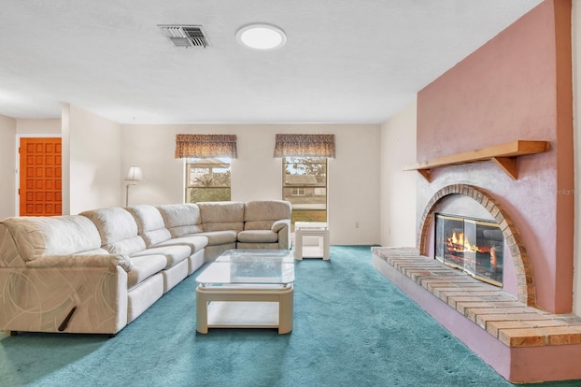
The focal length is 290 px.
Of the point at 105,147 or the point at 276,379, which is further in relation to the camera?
the point at 105,147

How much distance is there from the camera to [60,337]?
2.10 meters

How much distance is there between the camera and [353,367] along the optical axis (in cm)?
176

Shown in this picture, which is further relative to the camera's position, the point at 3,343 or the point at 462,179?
the point at 462,179

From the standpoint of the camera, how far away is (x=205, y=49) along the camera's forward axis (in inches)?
104

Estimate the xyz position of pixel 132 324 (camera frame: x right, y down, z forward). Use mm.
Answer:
(-1267, 1048, 2293)

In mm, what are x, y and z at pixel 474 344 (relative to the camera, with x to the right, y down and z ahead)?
(1212, 997, 1928)

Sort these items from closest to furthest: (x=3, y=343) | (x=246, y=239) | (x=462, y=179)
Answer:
(x=3, y=343)
(x=462, y=179)
(x=246, y=239)

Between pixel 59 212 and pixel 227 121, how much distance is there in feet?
11.9

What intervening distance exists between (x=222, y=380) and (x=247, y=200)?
4.26m

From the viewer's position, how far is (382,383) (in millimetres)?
1618

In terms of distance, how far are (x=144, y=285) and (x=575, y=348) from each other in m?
3.03

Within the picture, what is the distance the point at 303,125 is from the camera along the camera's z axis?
224 inches

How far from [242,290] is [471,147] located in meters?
2.43

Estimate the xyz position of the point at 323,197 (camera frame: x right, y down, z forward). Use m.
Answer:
(0.67, 0.08, 5.88)

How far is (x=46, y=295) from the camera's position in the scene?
2.09 meters

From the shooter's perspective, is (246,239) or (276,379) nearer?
(276,379)

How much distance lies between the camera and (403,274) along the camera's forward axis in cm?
297

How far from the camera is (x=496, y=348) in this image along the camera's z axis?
1.73 meters

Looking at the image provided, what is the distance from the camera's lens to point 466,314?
1.96 meters

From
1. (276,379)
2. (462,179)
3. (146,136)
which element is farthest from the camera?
(146,136)

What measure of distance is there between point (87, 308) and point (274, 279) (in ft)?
4.51

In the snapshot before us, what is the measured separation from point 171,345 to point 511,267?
2569 millimetres
